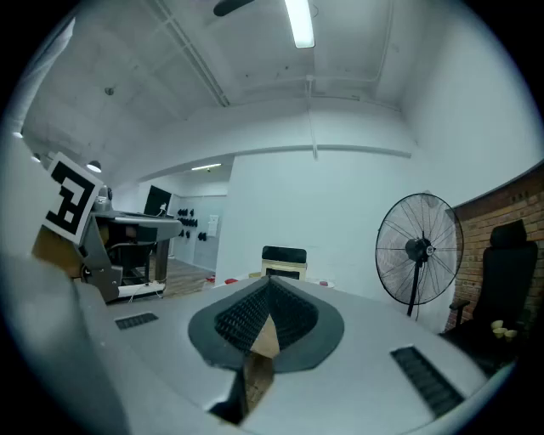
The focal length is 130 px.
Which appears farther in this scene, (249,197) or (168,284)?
(168,284)

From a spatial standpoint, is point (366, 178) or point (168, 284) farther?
point (168, 284)

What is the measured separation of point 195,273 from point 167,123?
4.002 metres

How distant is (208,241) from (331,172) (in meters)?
3.792

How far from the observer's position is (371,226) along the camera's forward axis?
39.46 inches

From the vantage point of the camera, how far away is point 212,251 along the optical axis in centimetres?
358.6

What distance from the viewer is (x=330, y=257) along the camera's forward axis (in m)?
1.044

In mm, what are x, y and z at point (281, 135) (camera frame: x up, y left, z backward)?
(978, -123, -1422)

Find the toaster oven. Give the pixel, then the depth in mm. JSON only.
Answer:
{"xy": [283, 261], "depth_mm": 666}

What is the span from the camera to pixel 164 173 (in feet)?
7.103

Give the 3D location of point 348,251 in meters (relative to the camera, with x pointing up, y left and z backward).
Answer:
(-0.315, -0.672, -1.013)

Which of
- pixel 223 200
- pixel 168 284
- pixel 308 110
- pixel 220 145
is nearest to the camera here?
pixel 308 110

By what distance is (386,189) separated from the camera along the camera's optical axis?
3.365 ft

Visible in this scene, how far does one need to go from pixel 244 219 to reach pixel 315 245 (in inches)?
29.89

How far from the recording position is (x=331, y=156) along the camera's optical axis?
125.3 cm

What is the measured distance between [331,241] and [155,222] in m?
1.182

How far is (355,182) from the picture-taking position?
112.5cm

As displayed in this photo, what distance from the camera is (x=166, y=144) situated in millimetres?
2229
